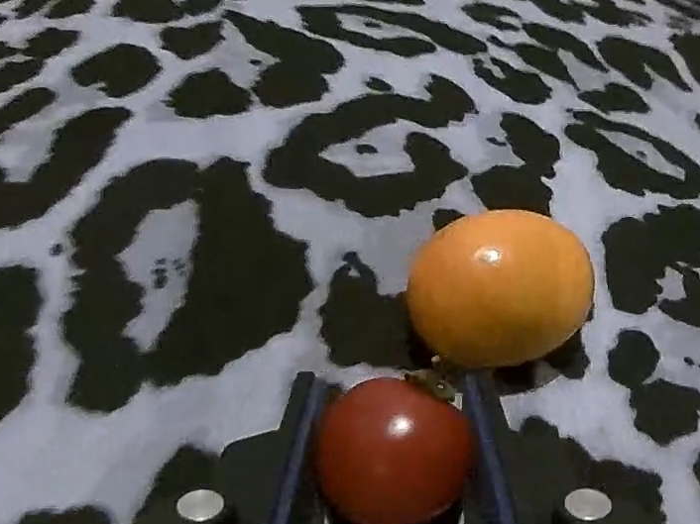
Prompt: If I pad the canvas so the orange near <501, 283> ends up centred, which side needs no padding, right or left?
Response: left

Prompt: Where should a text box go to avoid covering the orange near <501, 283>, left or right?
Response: left

